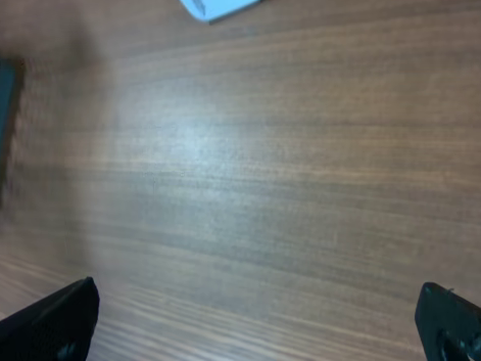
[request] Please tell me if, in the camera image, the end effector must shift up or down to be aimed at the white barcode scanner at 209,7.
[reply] Up
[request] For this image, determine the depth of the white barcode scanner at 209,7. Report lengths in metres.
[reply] Roughly 0.364 m
